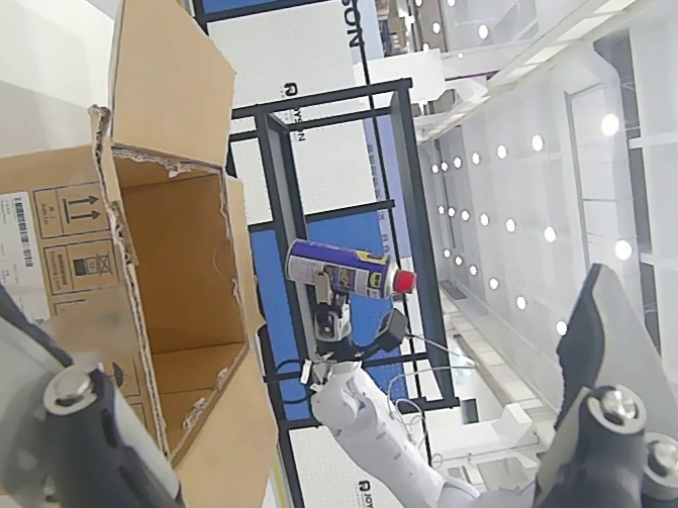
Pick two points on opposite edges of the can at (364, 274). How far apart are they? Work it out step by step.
Real size ≈ 19.1 cm
Endpoints: (287, 259), (413, 284)
Size in the image = sqrt((413 - 287)^2 + (284 - 259)^2) = 128 px
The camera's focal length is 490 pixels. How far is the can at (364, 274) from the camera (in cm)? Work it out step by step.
Depth = focal length * real size / size in the image = 490 * 19.1 / 128 = 73.1 cm
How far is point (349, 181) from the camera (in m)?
3.262
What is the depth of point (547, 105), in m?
5.788
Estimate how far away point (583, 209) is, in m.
5.543
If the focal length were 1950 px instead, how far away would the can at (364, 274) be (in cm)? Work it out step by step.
Depth = focal length * real size / size in the image = 1950 * 19.1 / 128 = 291.0 cm
